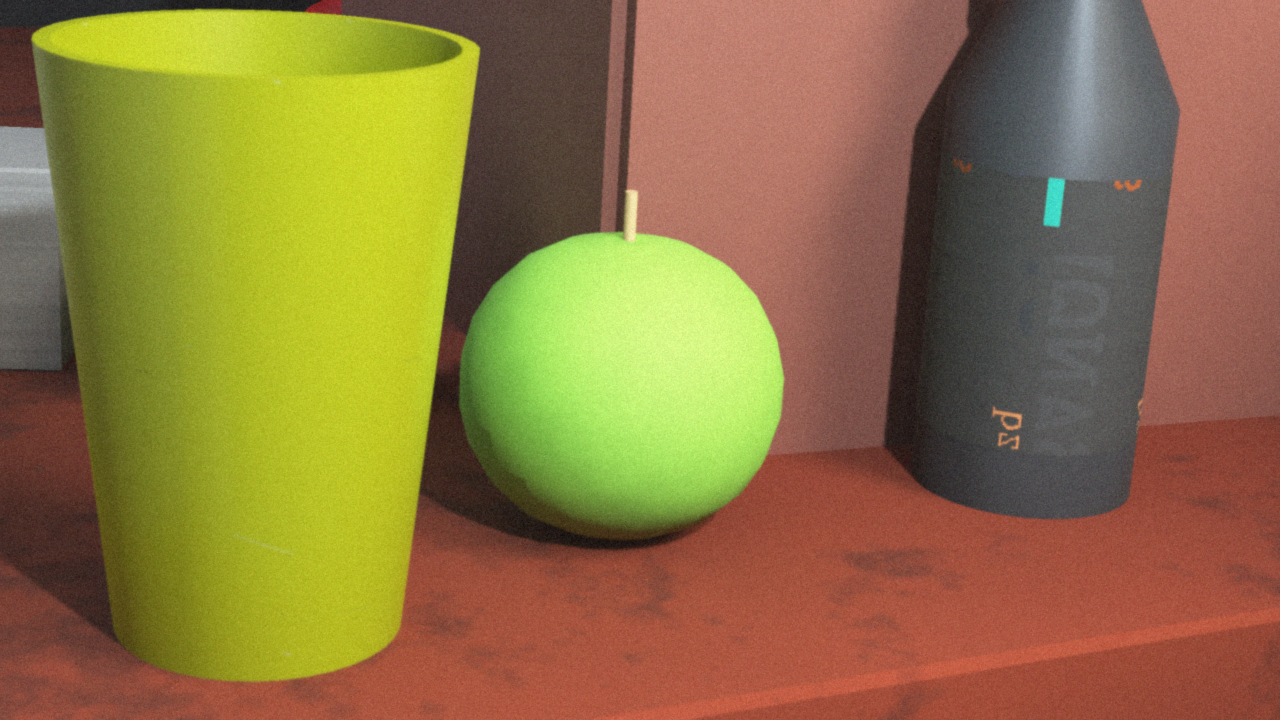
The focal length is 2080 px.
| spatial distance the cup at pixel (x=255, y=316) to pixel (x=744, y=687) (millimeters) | 110 |
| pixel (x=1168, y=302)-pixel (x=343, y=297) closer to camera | pixel (x=343, y=297) |
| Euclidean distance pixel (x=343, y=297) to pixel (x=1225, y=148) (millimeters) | 262 |
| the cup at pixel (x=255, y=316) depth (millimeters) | 336 |
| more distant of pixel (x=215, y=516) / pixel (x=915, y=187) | pixel (x=915, y=187) |
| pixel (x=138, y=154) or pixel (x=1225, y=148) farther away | pixel (x=1225, y=148) |
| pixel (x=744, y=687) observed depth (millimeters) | 372 |
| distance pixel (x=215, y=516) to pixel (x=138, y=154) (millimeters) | 63 |
